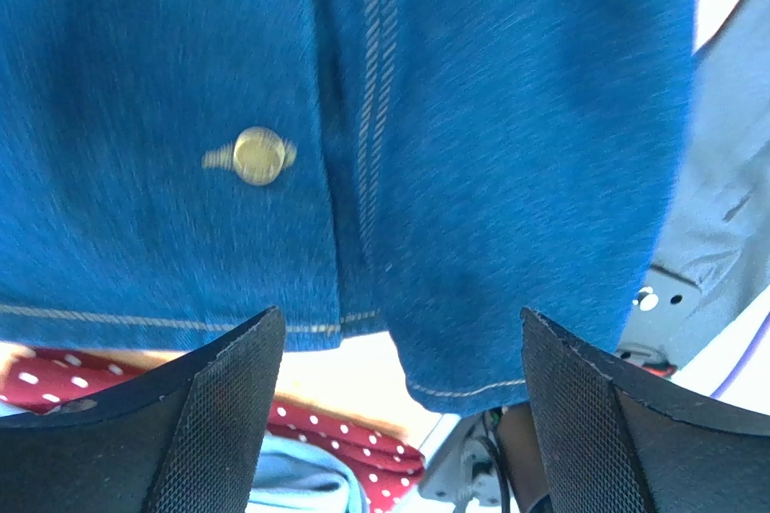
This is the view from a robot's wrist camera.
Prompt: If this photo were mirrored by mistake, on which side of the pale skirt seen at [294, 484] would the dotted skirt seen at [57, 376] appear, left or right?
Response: Right

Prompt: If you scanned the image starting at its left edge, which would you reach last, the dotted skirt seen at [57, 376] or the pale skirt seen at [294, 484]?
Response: The pale skirt

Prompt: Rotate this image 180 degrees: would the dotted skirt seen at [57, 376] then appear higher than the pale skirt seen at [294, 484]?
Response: No

